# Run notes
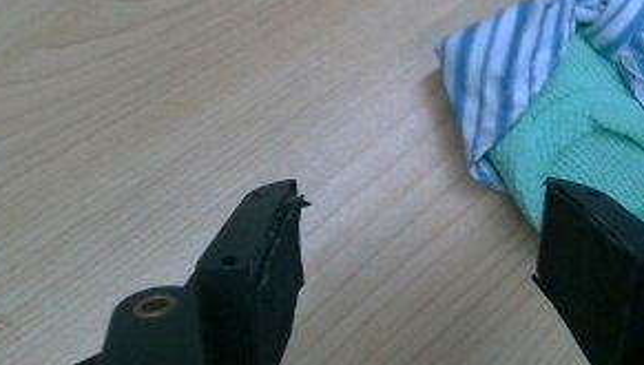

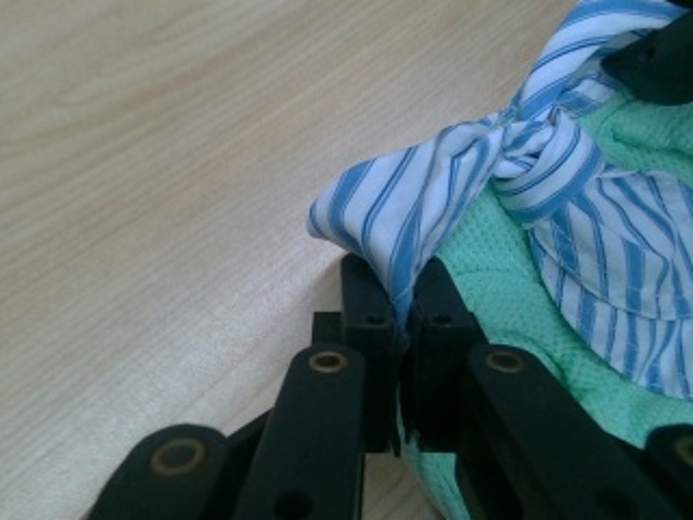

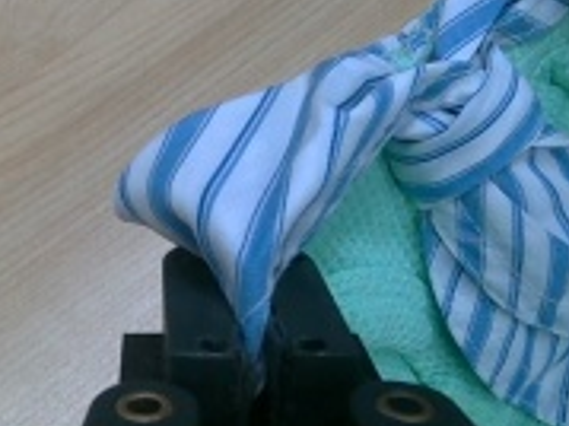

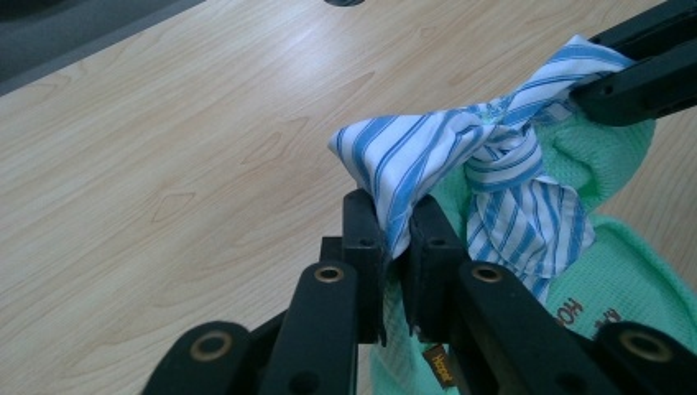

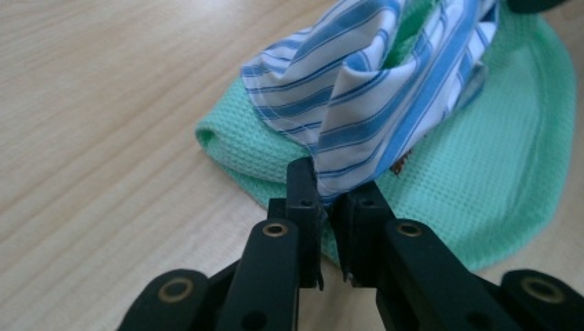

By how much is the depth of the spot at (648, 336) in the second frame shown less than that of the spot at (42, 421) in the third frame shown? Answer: 5.0 cm
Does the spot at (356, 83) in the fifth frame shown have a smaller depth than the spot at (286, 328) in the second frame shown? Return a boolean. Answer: True
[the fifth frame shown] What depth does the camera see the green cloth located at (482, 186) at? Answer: 13.2 cm
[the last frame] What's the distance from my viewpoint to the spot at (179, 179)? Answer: 12.7 cm
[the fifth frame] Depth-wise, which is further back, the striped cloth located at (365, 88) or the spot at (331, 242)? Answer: The spot at (331, 242)
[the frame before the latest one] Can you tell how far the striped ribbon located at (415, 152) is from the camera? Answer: 8.6 cm
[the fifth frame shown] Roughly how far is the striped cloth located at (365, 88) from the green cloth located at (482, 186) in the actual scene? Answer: 10.1 cm
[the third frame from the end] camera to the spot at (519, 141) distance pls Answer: 10.4 cm
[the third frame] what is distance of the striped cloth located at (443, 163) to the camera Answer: 10.3 cm
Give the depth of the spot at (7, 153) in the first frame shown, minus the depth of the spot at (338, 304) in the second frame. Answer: 2.7 cm
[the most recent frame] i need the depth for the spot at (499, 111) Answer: 14.9 cm
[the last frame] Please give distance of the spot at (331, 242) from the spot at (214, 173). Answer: 6.0 cm
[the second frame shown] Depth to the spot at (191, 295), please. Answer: 14.1 cm
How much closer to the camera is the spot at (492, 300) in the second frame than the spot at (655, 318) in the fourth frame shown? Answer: 7.4 cm
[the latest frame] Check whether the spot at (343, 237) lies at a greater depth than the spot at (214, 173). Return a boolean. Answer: False
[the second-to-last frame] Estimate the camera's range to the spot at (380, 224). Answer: 8.8 cm
